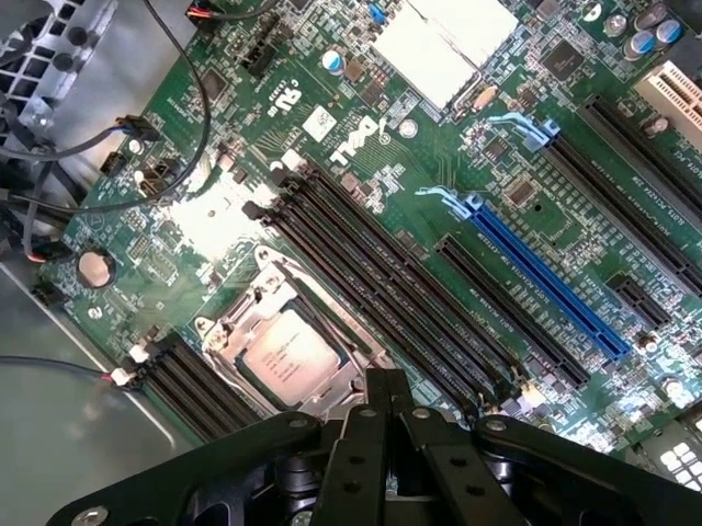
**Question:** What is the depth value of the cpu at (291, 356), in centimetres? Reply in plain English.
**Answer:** Somewhere near 22.1 cm.

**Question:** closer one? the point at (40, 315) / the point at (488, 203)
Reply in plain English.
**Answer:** It looks like the point at (488, 203) is nearer.

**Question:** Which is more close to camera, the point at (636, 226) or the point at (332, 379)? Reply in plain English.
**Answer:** The point at (636, 226) is nearer.

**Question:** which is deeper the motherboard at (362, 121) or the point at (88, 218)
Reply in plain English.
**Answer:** Probably the point at (88, 218).

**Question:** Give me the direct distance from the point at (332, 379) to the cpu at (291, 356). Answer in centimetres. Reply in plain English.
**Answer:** Approximately 2.4 cm.

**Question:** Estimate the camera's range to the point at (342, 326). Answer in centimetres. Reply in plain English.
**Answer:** The depth is 21.8 cm.

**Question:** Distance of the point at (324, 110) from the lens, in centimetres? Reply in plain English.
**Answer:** That's 20.0 cm.

